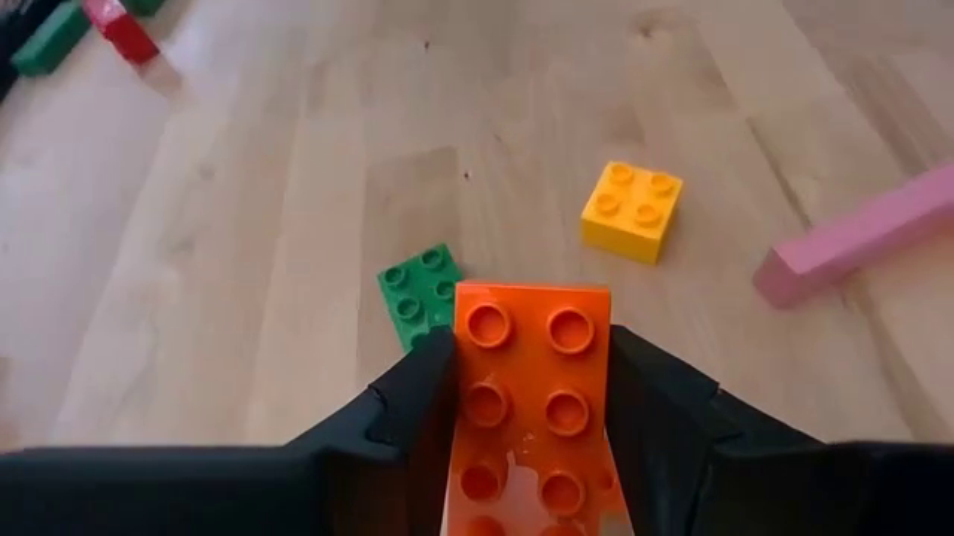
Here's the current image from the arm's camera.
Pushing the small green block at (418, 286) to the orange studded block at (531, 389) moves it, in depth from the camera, closer
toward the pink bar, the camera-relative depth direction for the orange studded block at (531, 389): farther
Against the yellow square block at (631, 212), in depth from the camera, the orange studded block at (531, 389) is closer.
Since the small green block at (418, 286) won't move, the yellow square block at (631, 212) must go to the left in the image to meet it.
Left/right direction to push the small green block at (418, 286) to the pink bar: right.
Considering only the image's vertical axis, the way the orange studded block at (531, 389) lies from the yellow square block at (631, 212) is down.
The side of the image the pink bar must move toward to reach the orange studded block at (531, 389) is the left.
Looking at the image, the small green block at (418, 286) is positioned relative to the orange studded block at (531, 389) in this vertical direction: up.
